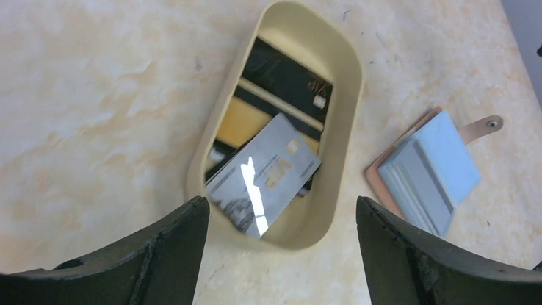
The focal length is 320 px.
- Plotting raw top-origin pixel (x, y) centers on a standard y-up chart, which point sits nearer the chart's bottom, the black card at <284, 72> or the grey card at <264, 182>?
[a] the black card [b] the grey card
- a
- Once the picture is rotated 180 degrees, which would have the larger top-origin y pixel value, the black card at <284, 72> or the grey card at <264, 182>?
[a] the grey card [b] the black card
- b
